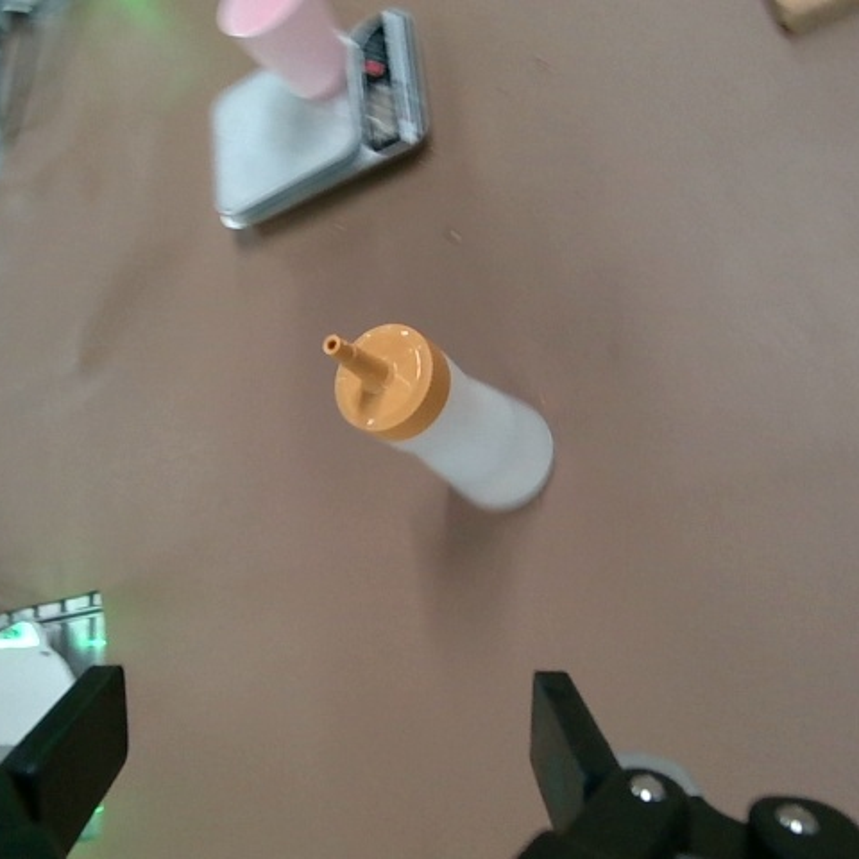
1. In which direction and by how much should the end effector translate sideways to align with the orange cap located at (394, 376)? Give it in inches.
Right: 0.7 in
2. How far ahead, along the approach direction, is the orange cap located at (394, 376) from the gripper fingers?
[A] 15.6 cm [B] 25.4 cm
[A] 15.6 cm
